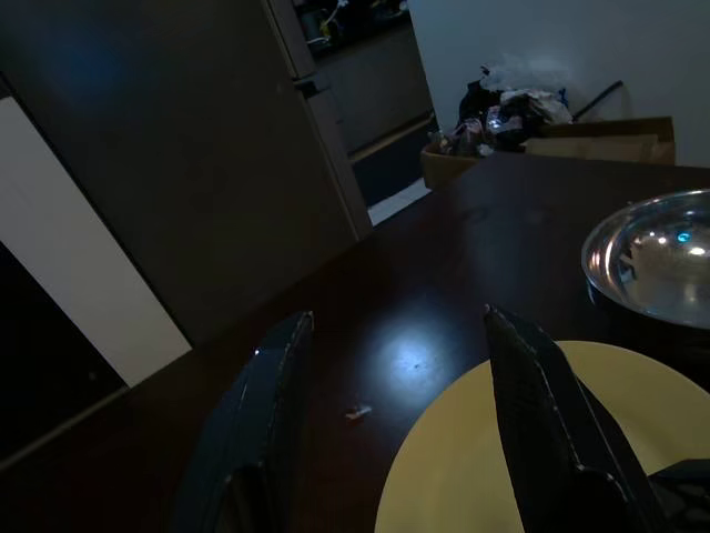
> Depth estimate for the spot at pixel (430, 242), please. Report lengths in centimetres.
55.4 cm.
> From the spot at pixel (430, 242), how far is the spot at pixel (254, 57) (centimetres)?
58.3 cm.
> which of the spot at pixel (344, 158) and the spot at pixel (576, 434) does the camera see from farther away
The spot at pixel (344, 158).
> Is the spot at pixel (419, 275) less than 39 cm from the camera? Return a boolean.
False
